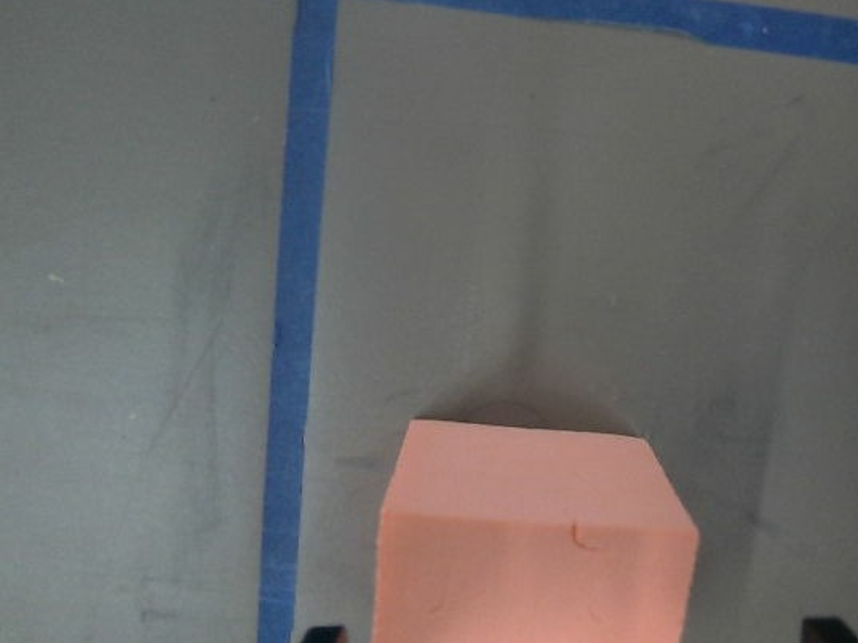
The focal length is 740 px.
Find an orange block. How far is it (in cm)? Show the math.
Location: (537, 549)
Edge pixels: (378, 585), (684, 609)
Apparent size = √((684 − 378)² + (609 − 585)²) = 307 px
True size ≈ 5.9 cm
Depth = focal length × true size / apparent size = 740 × 5.9 / 307 = 14.2 cm
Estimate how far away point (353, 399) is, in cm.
19.3
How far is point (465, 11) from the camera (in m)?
0.173
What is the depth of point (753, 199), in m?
0.183
